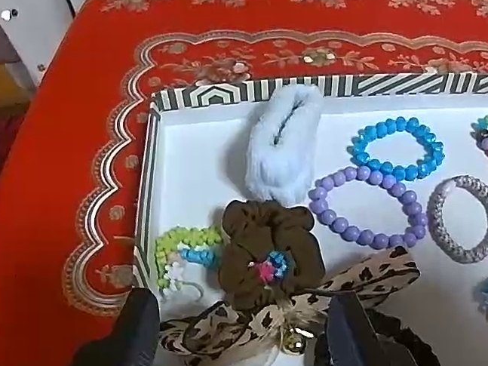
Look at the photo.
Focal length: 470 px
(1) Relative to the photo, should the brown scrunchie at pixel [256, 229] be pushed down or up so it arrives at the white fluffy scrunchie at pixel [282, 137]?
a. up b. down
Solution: a. up
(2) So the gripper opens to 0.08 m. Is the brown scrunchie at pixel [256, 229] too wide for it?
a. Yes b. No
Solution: b. No
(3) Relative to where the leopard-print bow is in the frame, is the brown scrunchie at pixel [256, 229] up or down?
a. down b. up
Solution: b. up
